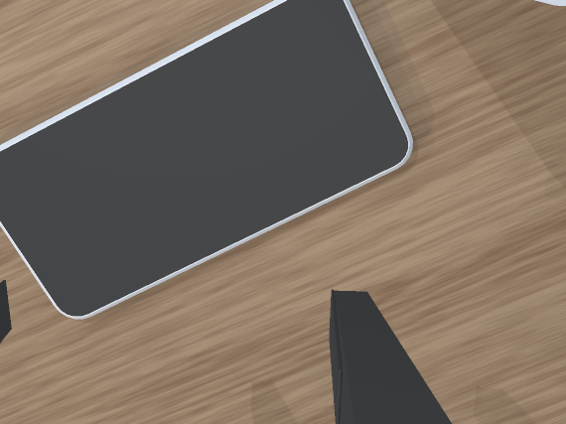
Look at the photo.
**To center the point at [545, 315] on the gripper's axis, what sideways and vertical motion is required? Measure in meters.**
0.13 m right and 0.07 m down, roughly.

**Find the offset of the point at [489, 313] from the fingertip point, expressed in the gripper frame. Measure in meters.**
It's 0.10 m right, 0.07 m down and 0.12 m forward.

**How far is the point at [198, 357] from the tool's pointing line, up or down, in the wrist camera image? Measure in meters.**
You need 0.09 m down.

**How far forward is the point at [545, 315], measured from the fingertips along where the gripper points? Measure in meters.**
0.12 m.

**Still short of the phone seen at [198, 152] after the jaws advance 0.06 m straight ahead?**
Yes.

